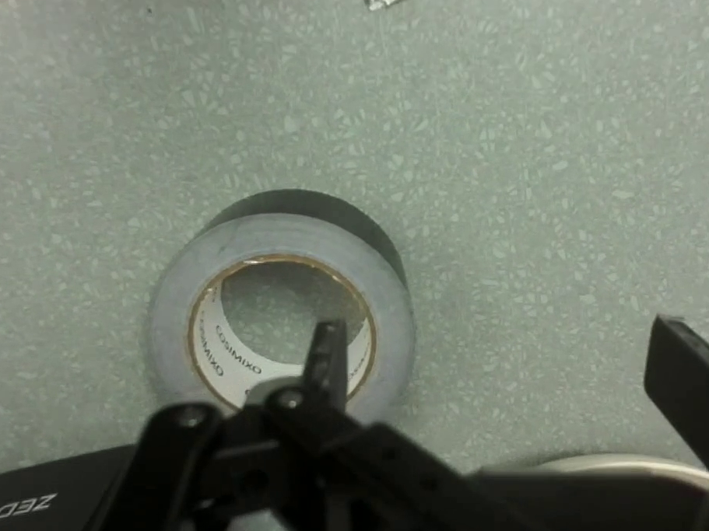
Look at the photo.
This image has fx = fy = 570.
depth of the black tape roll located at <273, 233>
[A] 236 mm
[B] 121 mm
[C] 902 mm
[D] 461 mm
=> [A] 236 mm
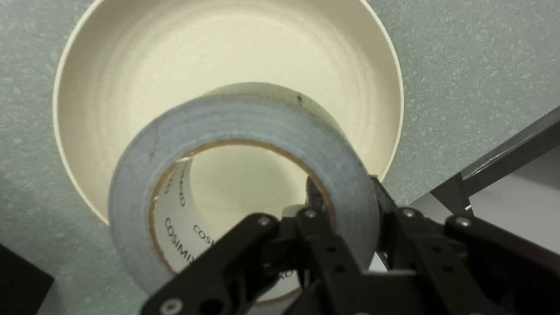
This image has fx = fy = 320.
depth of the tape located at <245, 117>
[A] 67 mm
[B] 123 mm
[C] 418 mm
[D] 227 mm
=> [B] 123 mm
